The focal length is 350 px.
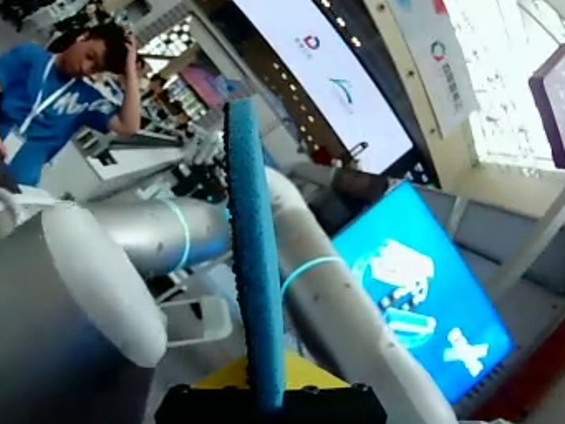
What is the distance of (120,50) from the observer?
3.673 ft

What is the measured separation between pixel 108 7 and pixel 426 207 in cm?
764.5

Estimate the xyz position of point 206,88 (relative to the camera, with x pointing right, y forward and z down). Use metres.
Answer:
(-1.530, 6.665, -2.496)

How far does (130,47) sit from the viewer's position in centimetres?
113.0

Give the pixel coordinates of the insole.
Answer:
[254, 292]

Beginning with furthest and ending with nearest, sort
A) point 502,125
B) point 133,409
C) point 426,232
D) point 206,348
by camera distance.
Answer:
1. point 502,125
2. point 206,348
3. point 426,232
4. point 133,409

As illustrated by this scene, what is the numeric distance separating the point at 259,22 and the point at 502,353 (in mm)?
6954

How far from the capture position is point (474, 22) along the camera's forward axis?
5.289m

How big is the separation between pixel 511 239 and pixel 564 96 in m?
1.616

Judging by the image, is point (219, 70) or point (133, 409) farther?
point (219, 70)

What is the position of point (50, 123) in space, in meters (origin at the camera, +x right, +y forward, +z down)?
(-0.890, 1.105, -0.345)

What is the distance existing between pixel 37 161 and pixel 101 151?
1.442m

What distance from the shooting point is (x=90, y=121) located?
1288 millimetres

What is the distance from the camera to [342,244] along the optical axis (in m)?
1.439

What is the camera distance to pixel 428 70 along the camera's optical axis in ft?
19.627

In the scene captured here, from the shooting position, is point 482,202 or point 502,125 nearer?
point 482,202

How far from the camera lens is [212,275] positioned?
7.280ft

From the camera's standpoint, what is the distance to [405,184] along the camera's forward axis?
4.725 ft
